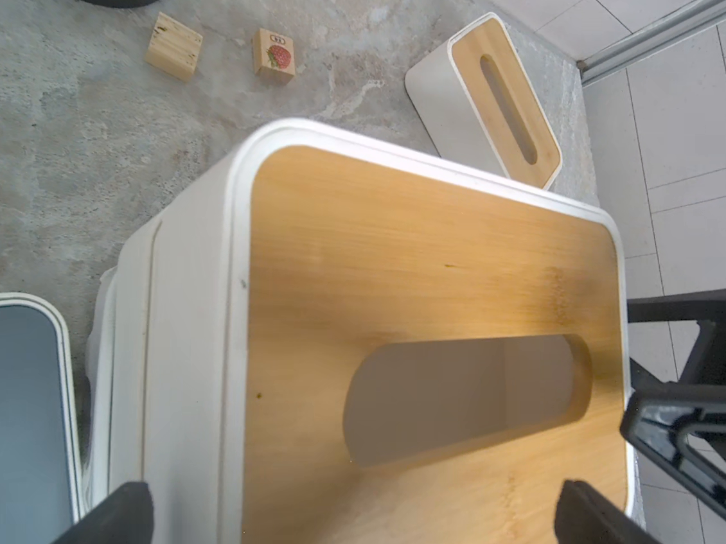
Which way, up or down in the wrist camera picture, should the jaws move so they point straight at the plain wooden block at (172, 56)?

Up.

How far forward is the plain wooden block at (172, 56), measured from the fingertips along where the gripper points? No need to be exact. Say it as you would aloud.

Twenty-four centimetres.

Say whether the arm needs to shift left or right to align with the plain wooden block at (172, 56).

Left.

